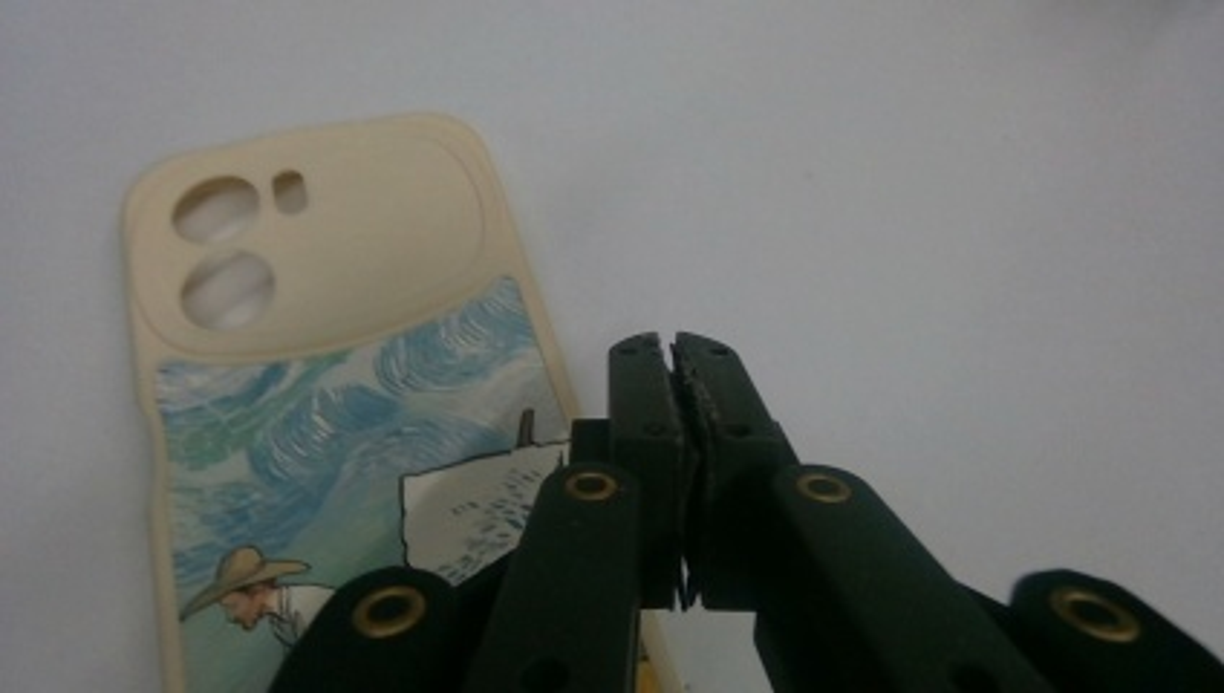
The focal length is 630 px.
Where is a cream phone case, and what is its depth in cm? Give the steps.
Position in the image: (350, 359)
Endpoints: (152, 420), (563, 380)
Size in the image = sqrt((563 - 152)^2 + (420 - 380)^2) = 413 px
Actual size ≈ 8.3 cm
Depth = focal length * actual size / size in the image = 630 * 8.3 / 413 = 12.7 cm
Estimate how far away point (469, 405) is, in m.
0.14
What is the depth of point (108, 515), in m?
0.12
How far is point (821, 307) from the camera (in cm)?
16.5
